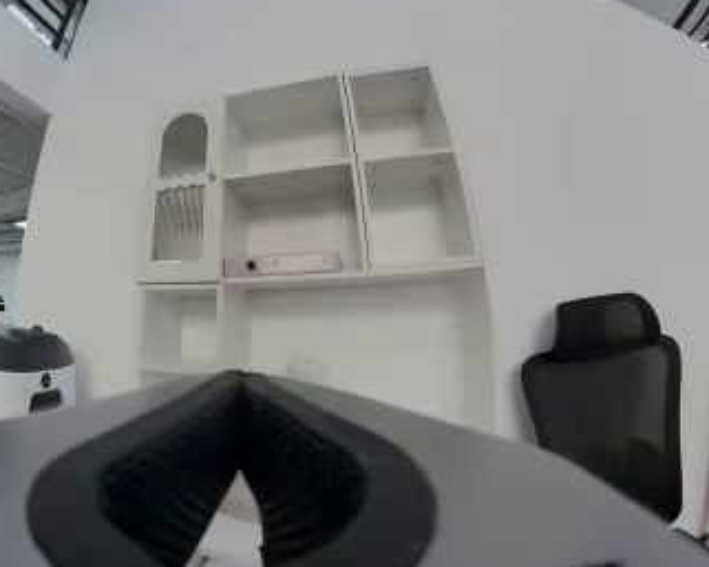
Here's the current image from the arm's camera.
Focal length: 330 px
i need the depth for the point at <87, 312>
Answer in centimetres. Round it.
114 centimetres.
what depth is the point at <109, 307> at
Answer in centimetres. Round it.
114 centimetres.
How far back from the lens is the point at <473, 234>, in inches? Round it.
35 inches.
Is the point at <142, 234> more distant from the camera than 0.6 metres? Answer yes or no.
Yes.
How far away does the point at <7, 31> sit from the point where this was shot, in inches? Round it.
35 inches.
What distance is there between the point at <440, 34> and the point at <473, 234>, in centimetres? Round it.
99 centimetres.
